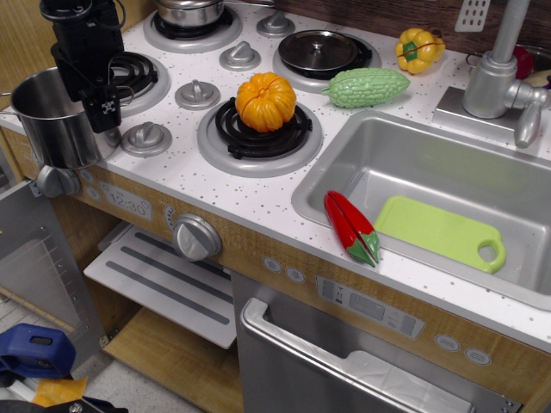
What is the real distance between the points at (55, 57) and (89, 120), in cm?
7.0
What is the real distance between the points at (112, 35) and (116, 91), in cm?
4.6
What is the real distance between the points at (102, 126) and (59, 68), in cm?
6.8
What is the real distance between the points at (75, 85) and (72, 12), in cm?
11.0
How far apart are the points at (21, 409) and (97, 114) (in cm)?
27.5
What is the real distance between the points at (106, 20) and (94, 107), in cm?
7.2
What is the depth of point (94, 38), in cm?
43.1
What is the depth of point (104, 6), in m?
0.417
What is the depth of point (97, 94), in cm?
43.7
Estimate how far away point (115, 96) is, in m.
0.449
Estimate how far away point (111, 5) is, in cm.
42.1
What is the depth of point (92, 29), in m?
0.425
